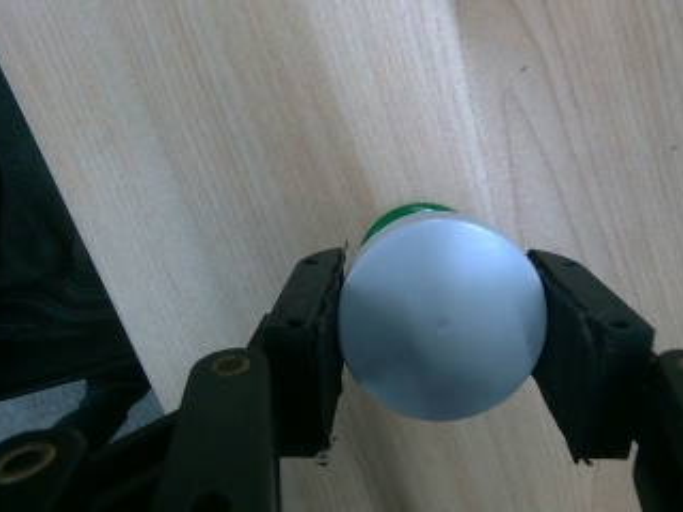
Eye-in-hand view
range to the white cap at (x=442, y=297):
8.1 cm
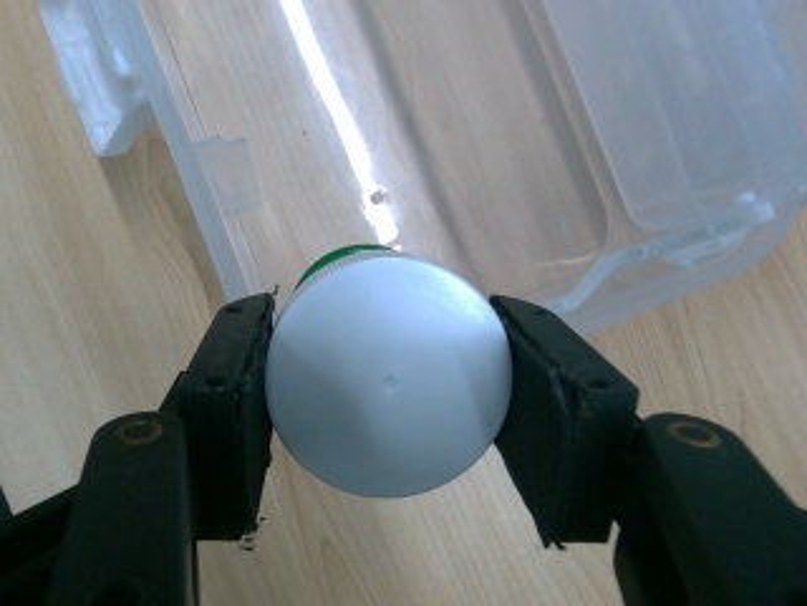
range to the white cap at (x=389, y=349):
8.2 cm
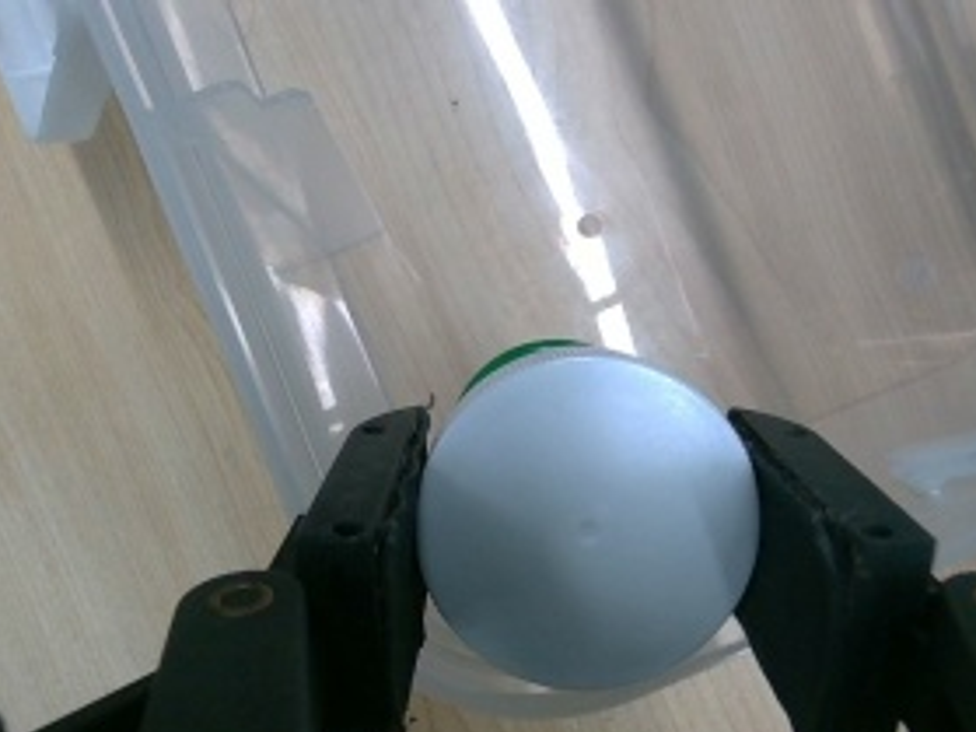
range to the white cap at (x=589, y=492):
8.2 cm
